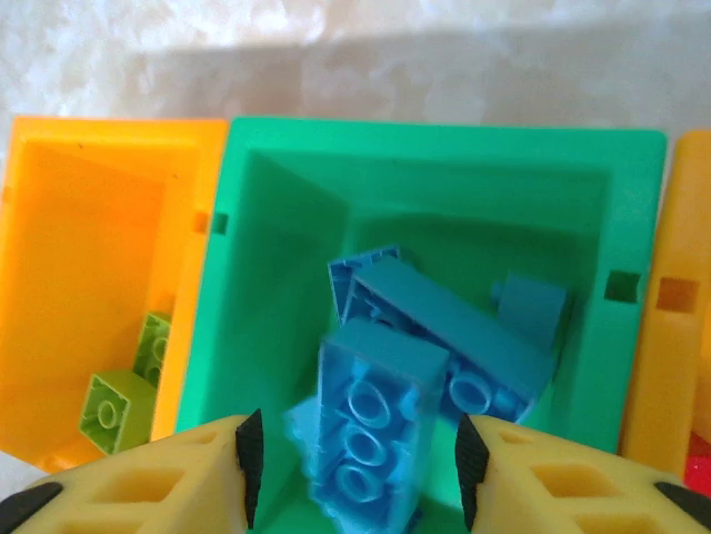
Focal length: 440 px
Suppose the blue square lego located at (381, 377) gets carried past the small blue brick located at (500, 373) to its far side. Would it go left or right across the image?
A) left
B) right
B)
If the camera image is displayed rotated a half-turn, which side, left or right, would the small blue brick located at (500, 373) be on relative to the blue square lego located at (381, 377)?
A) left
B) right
A)
